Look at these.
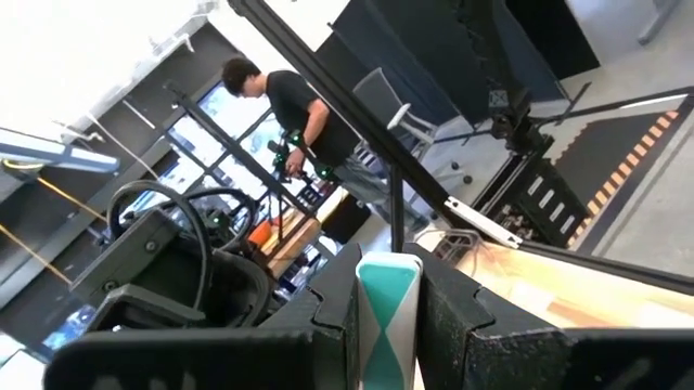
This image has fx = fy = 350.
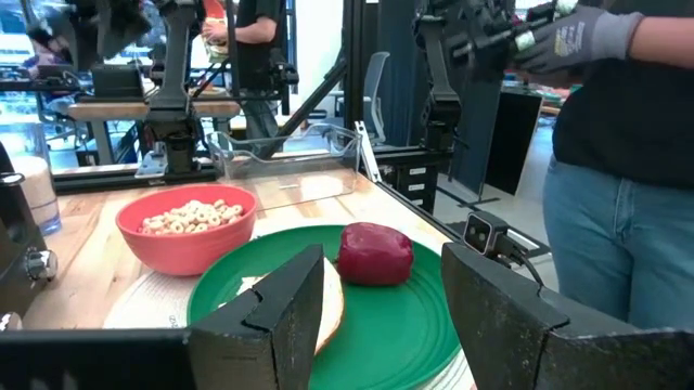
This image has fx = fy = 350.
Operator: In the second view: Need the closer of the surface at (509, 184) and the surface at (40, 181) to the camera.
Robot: The surface at (40, 181).
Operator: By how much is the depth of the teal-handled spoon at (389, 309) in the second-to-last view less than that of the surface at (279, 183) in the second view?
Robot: 0.53 metres.
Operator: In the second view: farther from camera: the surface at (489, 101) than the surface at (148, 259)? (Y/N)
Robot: Y.
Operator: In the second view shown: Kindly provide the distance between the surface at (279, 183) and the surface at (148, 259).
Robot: 0.29 metres.
